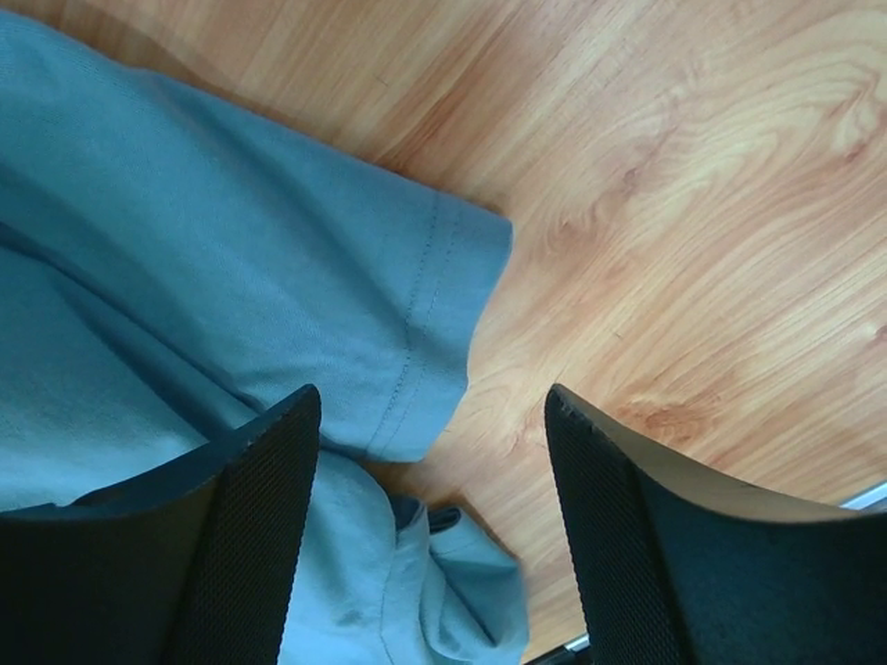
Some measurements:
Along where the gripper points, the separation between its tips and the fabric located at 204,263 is 0.03 metres.
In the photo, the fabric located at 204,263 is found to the left of the gripper.
